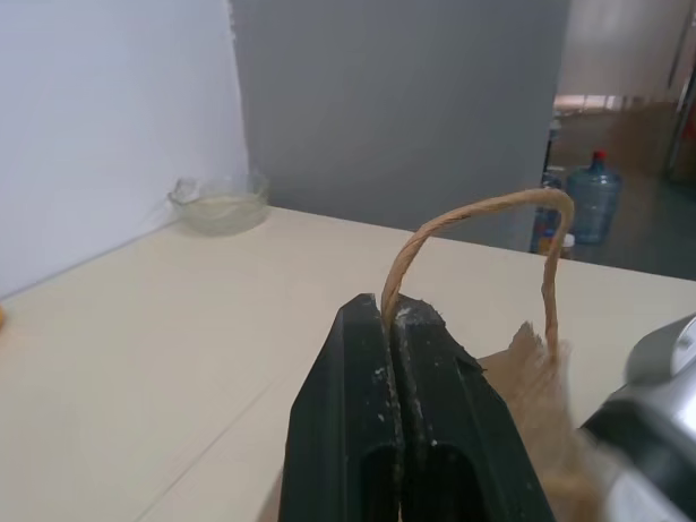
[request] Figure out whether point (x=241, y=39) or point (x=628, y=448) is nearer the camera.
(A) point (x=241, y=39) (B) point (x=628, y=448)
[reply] B
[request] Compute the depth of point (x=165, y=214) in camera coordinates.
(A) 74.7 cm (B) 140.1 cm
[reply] A
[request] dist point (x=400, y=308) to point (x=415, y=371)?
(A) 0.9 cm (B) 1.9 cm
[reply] B
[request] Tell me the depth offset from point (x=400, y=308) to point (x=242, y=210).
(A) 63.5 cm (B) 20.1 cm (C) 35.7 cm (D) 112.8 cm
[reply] A
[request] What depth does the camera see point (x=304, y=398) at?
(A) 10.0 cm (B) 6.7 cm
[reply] B
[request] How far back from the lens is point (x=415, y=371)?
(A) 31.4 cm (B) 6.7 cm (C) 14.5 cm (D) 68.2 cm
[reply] B
